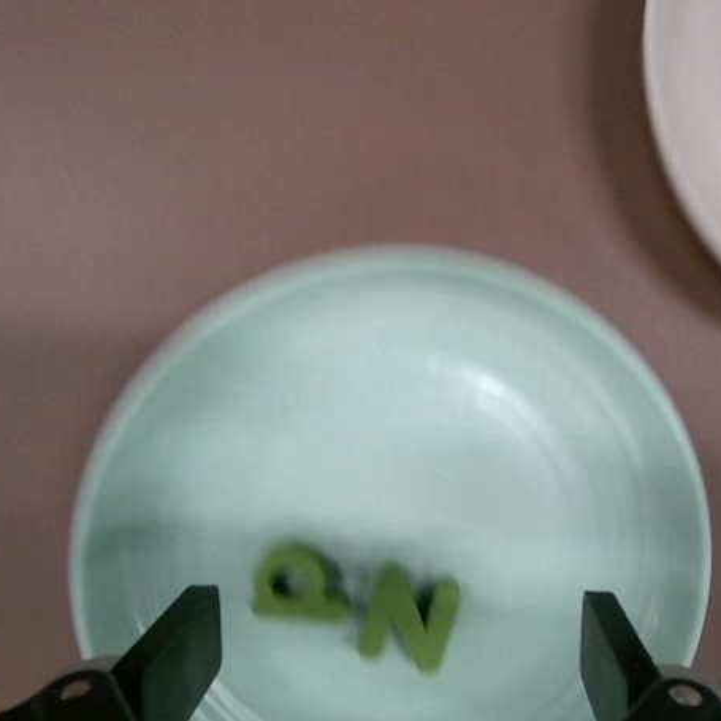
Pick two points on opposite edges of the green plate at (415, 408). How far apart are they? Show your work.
Actual size ≈ 18.8 cm
Opposite edges: (78, 503), (704, 503)
Size in the image = 704 - 78 = 626 px
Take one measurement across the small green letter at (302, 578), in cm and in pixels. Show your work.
Actual size ≈ 2.2 cm
Opposite edges: (300, 617), (305, 547)
Size in the image = √((305 - 300)² + (617 - 547)²) = 70 px
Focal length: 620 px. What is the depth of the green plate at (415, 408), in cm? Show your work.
Depth = focal length × actual size / size in the image = 620 × 18.8 / 626 = 18.6 cm
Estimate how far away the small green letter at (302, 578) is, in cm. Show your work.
Depth = focal length × actual size / size in the image = 620 × 2.2 / 70 = 19.5 cm
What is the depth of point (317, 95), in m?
0.195
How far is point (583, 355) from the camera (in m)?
0.196
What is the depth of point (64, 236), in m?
0.191
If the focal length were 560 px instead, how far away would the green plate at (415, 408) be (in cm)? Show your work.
Depth = focal length × actual size / size in the image = 560 × 18.8 / 626 = 16.8 cm
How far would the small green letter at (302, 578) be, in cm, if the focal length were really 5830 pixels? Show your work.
Depth = focal length × actual size / size in the image = 5830 × 2.2 / 70 = 183.2 cm
